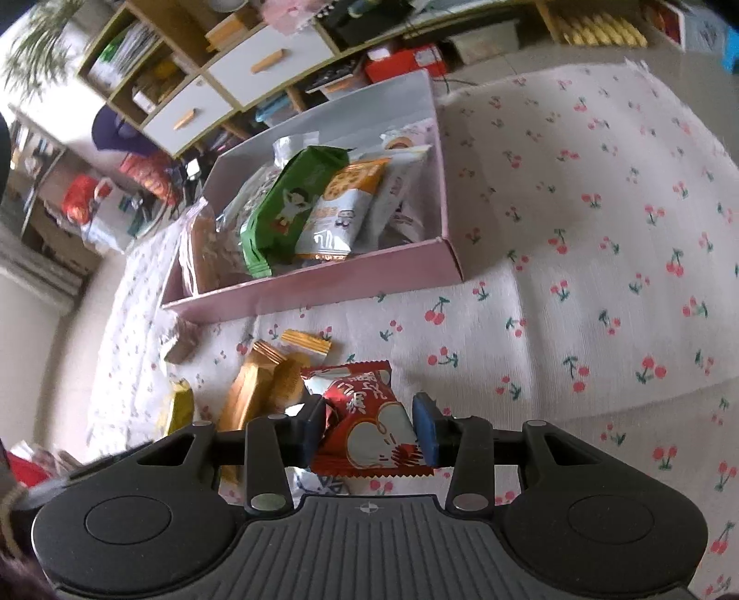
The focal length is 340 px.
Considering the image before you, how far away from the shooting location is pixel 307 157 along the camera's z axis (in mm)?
222

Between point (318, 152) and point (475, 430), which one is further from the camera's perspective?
point (318, 152)

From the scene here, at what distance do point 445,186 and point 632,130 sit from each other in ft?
0.55

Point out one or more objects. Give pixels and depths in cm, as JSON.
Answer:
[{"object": "red snack packet", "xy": [369, 424], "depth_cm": 12.1}]

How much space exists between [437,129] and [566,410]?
0.18m

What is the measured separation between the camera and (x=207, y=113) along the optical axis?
0.93 m

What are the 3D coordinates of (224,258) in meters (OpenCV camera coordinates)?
(-0.125, -0.052, 0.276)

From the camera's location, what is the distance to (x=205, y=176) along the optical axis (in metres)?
1.11

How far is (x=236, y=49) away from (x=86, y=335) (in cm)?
174.0

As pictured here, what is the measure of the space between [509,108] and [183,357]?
0.37 metres

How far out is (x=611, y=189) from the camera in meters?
0.17

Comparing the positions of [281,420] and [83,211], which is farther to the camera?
[83,211]

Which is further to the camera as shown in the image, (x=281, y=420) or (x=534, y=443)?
(x=281, y=420)

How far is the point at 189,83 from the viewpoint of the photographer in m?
0.81

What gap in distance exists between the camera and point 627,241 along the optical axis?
6.08 inches

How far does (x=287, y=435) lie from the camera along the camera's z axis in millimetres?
91

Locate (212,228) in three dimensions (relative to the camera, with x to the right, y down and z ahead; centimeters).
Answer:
(-13.8, -7.9, 27.2)

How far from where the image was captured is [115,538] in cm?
3.6
